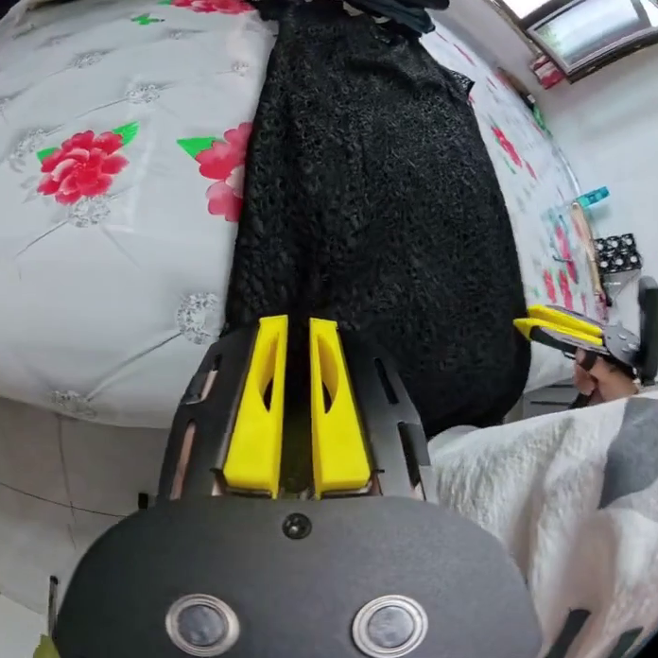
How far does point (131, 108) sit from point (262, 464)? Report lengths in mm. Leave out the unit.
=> 281
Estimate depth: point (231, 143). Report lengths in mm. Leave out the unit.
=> 178
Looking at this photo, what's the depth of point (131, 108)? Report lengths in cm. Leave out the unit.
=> 13.8
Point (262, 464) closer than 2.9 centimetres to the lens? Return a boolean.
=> false
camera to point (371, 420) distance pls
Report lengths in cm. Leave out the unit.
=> 7.8
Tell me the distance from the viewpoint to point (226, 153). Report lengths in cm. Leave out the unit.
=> 17.6
